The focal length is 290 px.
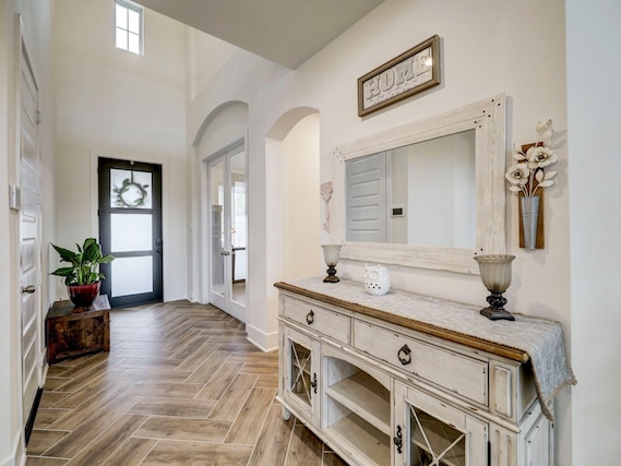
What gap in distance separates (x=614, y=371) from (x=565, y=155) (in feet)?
2.93

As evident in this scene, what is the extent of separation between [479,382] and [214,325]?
3.45 m

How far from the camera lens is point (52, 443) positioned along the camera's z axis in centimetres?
175

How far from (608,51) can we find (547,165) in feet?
1.93

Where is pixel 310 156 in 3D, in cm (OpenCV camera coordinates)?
(0, -91, 341)

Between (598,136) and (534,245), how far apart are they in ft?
1.63

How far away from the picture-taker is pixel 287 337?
1.91 metres

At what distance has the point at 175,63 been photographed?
496cm

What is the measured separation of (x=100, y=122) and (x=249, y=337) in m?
3.91

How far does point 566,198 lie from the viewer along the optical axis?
109cm

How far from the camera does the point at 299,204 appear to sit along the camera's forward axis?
131 inches

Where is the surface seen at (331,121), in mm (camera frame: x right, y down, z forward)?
(153, -831, 2149)

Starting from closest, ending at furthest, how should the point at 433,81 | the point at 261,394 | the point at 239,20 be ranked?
the point at 433,81
the point at 239,20
the point at 261,394

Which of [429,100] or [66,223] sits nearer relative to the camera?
[429,100]

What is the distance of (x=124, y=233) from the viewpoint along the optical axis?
455 cm

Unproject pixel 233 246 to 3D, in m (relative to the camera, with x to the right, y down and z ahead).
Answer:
(-1.11, 0.19, 4.12)

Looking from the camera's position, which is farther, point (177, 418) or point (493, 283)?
point (177, 418)

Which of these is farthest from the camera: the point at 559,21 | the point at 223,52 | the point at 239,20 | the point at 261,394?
the point at 223,52

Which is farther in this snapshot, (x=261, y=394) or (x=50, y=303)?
(x=50, y=303)

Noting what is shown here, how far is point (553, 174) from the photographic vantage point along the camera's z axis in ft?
3.59

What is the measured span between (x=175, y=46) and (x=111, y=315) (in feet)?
14.9

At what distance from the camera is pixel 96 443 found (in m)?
1.75

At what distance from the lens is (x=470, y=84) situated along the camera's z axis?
1.36m
